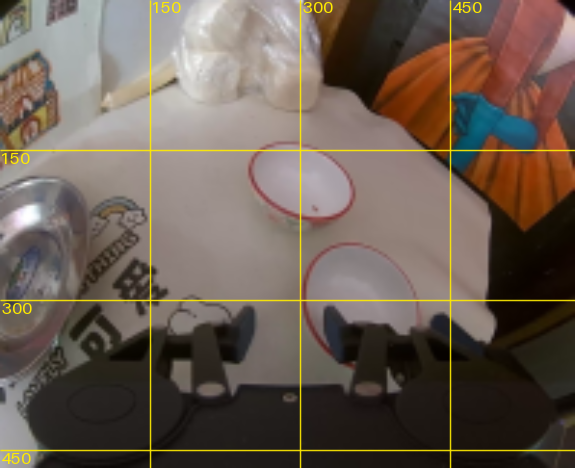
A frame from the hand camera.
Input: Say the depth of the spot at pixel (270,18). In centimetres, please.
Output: Approx. 21.8 cm
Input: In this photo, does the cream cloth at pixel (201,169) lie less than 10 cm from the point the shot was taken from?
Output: No
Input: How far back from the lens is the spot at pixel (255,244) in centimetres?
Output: Approx. 21.1 cm
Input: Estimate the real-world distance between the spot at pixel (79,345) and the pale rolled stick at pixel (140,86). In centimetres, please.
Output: Approx. 29.5 cm
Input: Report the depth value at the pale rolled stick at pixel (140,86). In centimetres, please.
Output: Approx. 25.2 cm
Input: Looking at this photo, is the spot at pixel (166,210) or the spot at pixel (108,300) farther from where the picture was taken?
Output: The spot at pixel (166,210)
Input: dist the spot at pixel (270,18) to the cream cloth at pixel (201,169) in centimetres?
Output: Approx. 19.3 cm
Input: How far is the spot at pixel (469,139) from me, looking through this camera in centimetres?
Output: Approx. 53.9 cm
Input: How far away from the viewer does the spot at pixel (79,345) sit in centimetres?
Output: Approx. 12.8 cm
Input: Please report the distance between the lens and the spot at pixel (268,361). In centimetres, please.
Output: Approx. 16.5 cm
